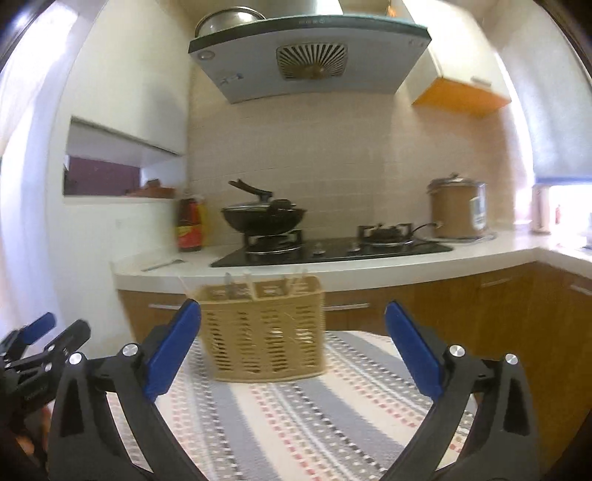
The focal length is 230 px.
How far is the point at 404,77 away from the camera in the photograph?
0.774 metres

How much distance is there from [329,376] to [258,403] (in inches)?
4.46

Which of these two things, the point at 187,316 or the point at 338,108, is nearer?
the point at 187,316

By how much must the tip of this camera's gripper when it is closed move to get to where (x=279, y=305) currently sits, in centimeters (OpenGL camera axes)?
(-2.1, -4.3, -14.8)

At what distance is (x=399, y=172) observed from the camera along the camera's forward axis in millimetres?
1016

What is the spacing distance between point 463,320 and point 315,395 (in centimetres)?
53.8

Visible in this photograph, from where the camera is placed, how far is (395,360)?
0.306m

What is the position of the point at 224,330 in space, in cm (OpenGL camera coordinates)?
(-9.6, -12.2, -28.3)

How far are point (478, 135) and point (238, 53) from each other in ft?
4.440

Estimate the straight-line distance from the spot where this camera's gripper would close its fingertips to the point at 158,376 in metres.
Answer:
0.086

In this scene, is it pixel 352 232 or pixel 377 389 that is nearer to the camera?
pixel 377 389

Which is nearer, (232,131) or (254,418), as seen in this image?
(254,418)

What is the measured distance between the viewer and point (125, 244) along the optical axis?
0.639 m

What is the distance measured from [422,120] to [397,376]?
1.215 metres

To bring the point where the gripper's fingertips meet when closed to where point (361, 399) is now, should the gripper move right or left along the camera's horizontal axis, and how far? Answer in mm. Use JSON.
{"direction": "right", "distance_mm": 88}

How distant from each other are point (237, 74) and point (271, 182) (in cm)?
55.2

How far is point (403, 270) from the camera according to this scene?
1.596ft

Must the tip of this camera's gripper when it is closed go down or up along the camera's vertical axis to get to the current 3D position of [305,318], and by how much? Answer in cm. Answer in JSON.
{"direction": "down", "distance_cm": 6.5}

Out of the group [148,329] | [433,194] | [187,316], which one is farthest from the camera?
[433,194]

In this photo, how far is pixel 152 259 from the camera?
0.787m

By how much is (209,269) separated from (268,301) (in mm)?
386

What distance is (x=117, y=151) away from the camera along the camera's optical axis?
72.9 centimetres

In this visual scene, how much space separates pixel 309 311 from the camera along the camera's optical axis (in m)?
0.284

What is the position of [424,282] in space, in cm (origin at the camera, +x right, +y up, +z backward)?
(31.7, -10.2, -48.7)

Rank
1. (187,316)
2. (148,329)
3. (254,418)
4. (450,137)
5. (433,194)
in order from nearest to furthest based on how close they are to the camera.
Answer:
(187,316) → (254,418) → (148,329) → (433,194) → (450,137)

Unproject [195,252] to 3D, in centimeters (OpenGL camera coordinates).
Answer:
(-43.3, -4.9, -92.5)

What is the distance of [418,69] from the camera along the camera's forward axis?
2.439 feet
